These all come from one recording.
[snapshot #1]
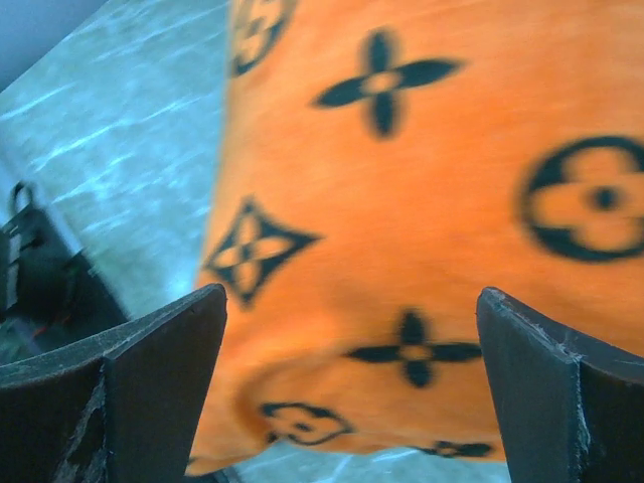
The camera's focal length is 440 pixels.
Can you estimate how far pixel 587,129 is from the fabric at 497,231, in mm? It's about 55 millimetres.
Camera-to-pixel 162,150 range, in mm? Approximately 497 millimetres.
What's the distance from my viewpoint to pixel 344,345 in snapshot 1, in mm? About 206 millimetres from the camera.
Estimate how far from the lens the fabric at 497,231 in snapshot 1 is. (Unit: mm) Somewhere near 173 millimetres.
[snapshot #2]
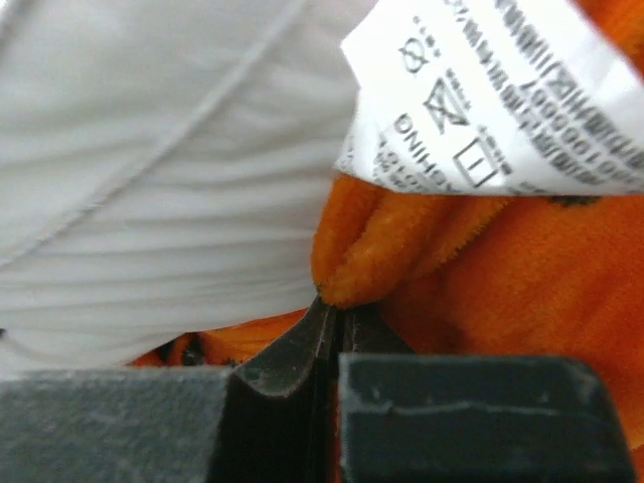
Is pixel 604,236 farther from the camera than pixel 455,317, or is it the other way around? It's pixel 455,317.
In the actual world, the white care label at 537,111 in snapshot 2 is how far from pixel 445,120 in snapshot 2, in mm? Estimated: 16 millimetres.
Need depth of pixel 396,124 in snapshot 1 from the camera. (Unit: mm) Estimated at 189 millimetres.
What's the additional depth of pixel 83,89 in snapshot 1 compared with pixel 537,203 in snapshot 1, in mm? Close to 375 millimetres.
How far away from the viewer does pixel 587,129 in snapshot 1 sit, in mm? The camera is 166 millimetres from pixel 587,129 in snapshot 1.
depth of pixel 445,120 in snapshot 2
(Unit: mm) It's about 77 millimetres away.
